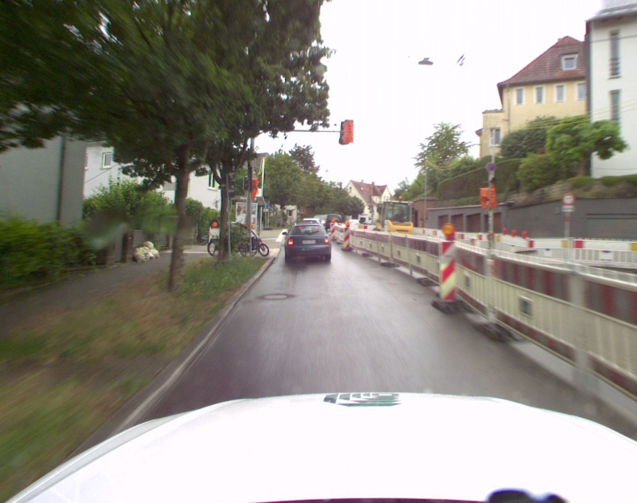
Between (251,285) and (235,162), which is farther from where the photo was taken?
(235,162)

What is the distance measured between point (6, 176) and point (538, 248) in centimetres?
1764

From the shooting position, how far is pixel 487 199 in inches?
822

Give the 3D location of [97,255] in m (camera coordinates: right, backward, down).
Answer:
(-6.49, -14.33, 0.06)

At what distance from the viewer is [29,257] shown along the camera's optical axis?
10520mm

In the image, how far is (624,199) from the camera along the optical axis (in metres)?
16.4

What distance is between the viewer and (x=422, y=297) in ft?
29.3

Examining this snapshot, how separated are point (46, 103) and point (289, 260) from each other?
437 inches

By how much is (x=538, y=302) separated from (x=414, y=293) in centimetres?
431

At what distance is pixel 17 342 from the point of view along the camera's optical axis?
5722 millimetres

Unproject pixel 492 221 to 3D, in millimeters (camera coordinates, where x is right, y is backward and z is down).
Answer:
(9603, -24458, -1627)

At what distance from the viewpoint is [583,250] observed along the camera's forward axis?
51.4 ft

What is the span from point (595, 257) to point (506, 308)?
1384 centimetres

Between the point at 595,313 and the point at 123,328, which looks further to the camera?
the point at 123,328

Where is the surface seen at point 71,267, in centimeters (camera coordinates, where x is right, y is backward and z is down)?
(-620, -1235, 37)

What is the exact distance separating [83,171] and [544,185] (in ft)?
59.4

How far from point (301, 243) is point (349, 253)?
16.6ft

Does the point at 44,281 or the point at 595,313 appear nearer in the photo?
the point at 595,313

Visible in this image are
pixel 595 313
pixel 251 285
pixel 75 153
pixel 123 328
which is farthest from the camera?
pixel 75 153

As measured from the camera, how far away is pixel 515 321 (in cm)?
557

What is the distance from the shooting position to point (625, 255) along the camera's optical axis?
48.8ft

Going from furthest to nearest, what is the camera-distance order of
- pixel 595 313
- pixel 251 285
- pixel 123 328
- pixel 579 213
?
1. pixel 579 213
2. pixel 251 285
3. pixel 123 328
4. pixel 595 313

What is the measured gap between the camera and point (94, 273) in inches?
514
